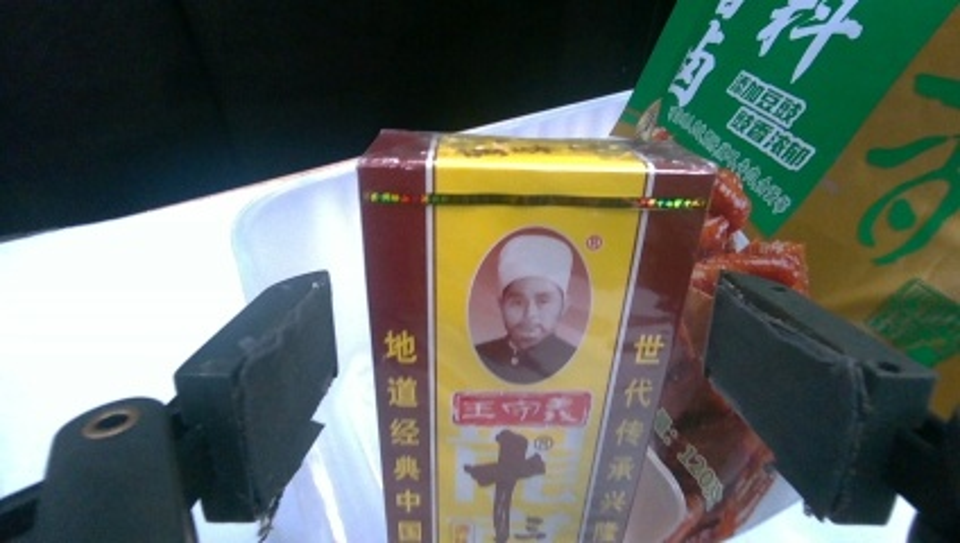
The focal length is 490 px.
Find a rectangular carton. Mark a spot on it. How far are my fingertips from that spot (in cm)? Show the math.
Where the fingertips would meet: at (517, 308), depth ≈ 11.2 cm
Rectangular carton: at (530, 234), depth ≈ 8.3 cm
Forward = object depth - fingertip depth = 8.3 - 11.2 = -2.9 cm
Right of the fingertips ≈ 0.0 cm
Down from the fingertips ≈ -1.5 cm
Distance = sqrt(forward^2 + right^2 + down^2) = sqrt((-2.9)^2 + 0.0^2 + (-1.5)^2) = 3.3 cm
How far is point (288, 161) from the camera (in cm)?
115.8
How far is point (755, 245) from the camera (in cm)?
12.5
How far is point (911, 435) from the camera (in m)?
0.060
